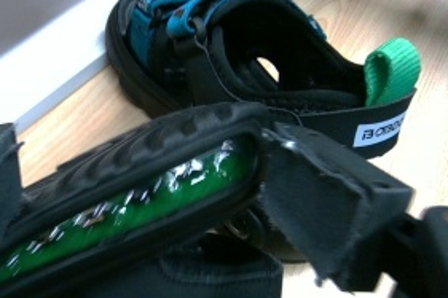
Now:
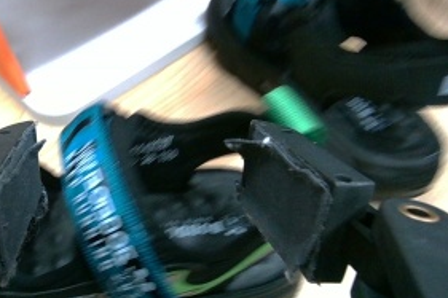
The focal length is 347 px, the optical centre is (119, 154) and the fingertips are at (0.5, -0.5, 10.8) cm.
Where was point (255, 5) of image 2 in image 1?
[150, 26]
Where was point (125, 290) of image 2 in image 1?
out of view
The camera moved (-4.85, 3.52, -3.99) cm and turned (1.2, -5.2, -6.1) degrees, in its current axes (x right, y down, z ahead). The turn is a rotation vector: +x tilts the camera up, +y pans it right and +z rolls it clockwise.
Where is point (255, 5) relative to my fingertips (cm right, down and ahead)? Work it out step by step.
Match in image 1: (150, 26)
Lens distortion: small
Without the rotation = (150, 26) rotated by (-1.2, 5.2, 6.1) degrees = (195, 38)
Shift in x = 195 − 255 = -60 px
Pixels from centre = 195 − 119 = 76 px
Depth = (focal length × move right − pixels from centre × move ahead) ÷ shift = (347 × (-4.85) − 76 × (-3.99)) ÷ (-60) = (-1682.95 − (-303.24)) ÷ (-60) = -1379.71 ÷ (-60) = 23.0 cm
Right of the camera ≈ 9.1 cm
Down from the camera ≈ -10.0 cm
From the fingertips = (right, down, depth) − fingertips = (9.1, -10.0, 23.0) − (0.5, -0.5, 10.8) = (8.6, -9.5, 12.2) cm
Between the fingers? no
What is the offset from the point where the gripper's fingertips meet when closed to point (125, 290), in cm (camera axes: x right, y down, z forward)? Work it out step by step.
Match in image 1: out of view, so can't triangulate
Depth by eye ≈ 11.0 cm
Right of the camera = (x − centre x) × depth ÷ focal length = (125 − 119) × 11.0 ÷ 347 = 0.2 cm
Down from the camera = (y − centre y) × depth ÷ focal length = (290 − 154) × 11.0 ÷ 347 = 4.3 cm
From the fingertips = (right, down, depth) − fingertips = (0.2, 4.3, 11.0) − (0.5, -0.5, 10.8) = (-0.3, 4.8, 0.2) cm
Between the fingers? no
